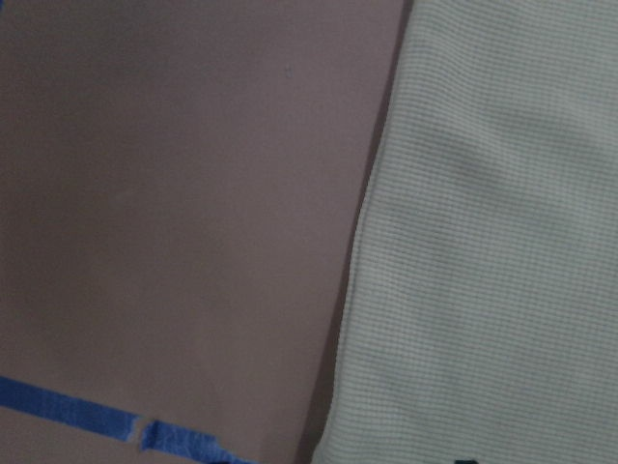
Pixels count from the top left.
Report the depth value at the shirt located at column 483, row 243.
[a] 80 mm [b] 41 mm [c] 310 mm [d] 158 mm
[d] 158 mm

How far is the spot at pixel column 235, row 360 from where the picture was taken?
[a] 94 mm [b] 156 mm [c] 260 mm [d] 432 mm
[b] 156 mm

please estimate depth for the spot at pixel column 592, row 298
[a] 157 mm [b] 45 mm [c] 84 mm [d] 24 mm
[a] 157 mm

